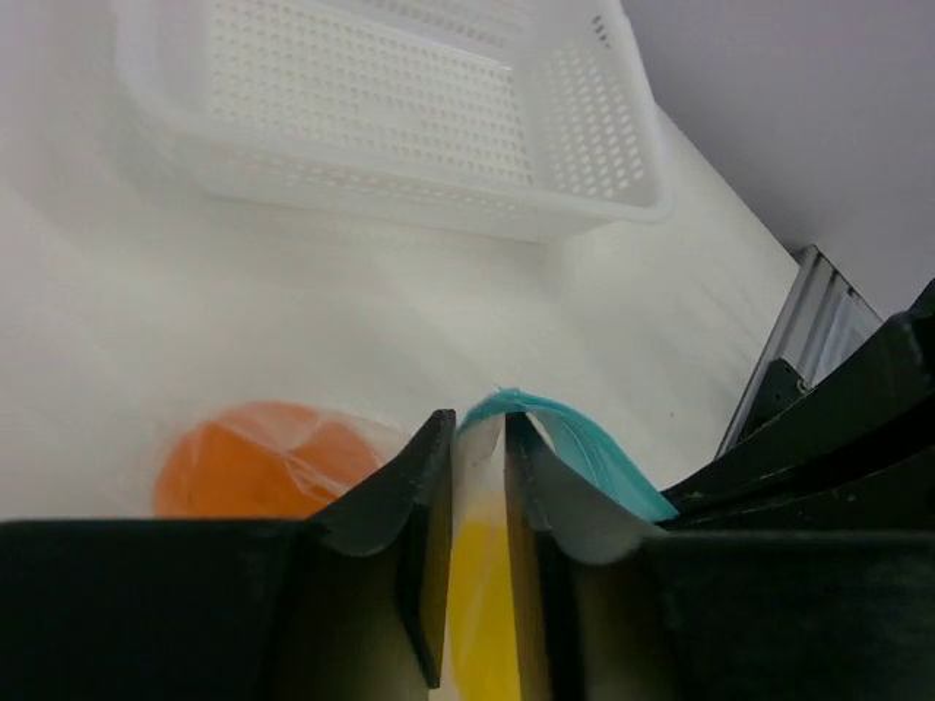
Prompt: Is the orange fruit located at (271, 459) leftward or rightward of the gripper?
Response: Left

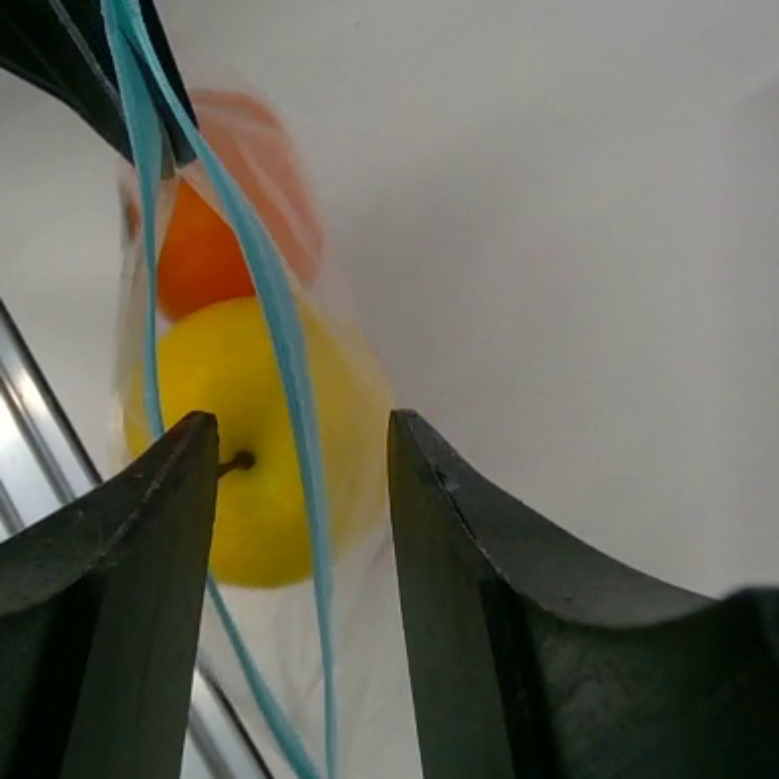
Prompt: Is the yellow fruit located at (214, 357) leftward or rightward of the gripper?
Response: Left

